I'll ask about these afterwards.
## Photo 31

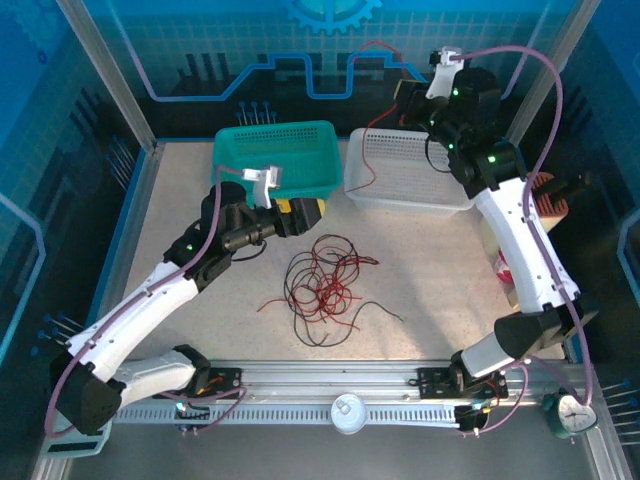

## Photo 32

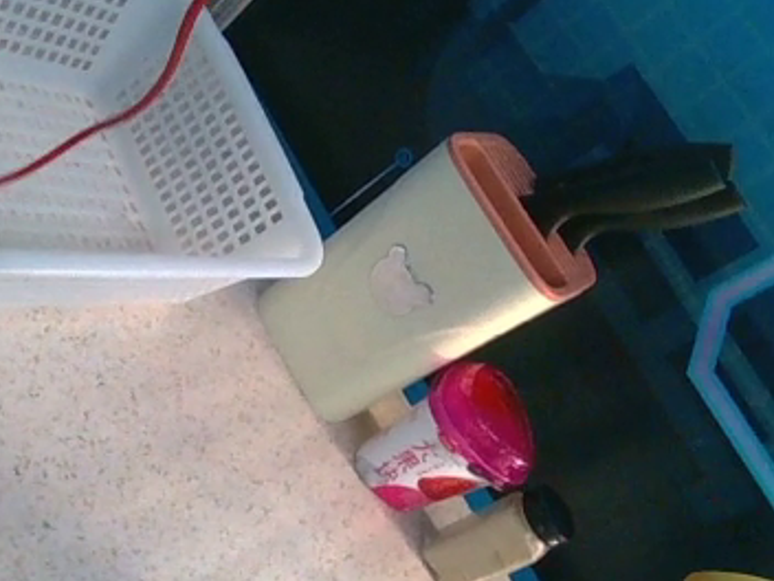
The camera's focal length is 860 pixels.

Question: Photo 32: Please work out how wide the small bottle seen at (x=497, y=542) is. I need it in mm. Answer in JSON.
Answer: {"answer_mm": 49}

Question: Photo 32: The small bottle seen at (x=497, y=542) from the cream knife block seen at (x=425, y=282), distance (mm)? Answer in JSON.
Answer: {"answer_mm": 195}

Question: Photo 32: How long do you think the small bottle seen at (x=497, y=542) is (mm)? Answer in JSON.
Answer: {"answer_mm": 112}

